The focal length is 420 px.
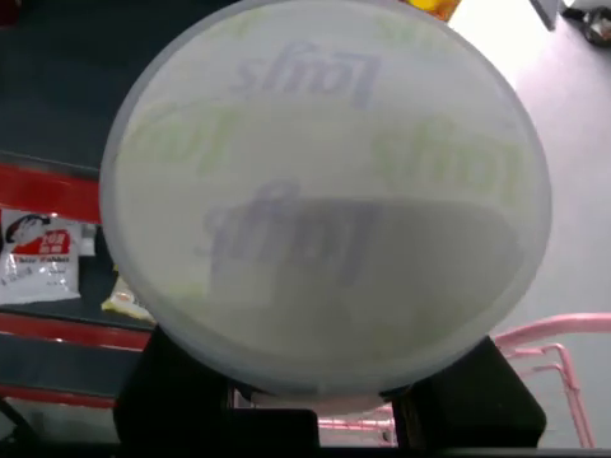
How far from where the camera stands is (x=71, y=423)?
998mm

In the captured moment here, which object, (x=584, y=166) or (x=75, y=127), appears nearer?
(x=75, y=127)

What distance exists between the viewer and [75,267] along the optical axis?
691 millimetres

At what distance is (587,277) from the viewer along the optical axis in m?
1.843

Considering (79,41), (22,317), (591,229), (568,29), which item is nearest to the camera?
(79,41)

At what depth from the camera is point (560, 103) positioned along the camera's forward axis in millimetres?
2483

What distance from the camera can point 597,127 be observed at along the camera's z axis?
8.035 feet

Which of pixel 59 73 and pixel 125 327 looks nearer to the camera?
pixel 59 73

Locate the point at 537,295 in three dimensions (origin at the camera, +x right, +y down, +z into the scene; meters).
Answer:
(0.900, 0.263, 1.709)

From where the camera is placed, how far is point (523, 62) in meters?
2.591

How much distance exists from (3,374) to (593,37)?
354.3 cm

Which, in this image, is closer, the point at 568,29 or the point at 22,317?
the point at 22,317

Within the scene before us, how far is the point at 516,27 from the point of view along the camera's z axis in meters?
2.742

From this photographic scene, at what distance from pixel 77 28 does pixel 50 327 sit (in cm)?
48.4

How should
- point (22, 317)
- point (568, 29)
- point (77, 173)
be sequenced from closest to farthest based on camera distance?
point (77, 173), point (22, 317), point (568, 29)

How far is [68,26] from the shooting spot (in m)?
0.439

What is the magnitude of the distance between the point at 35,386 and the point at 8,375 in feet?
0.223

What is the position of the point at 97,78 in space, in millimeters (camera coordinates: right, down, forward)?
(-211, -153, 407)

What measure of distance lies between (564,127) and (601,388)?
141.8cm

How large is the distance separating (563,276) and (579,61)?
5.359ft

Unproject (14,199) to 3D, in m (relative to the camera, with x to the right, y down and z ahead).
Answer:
(-0.253, -0.026, 0.343)

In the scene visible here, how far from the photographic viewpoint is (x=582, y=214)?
2.051 metres

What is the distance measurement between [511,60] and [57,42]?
2.722 m
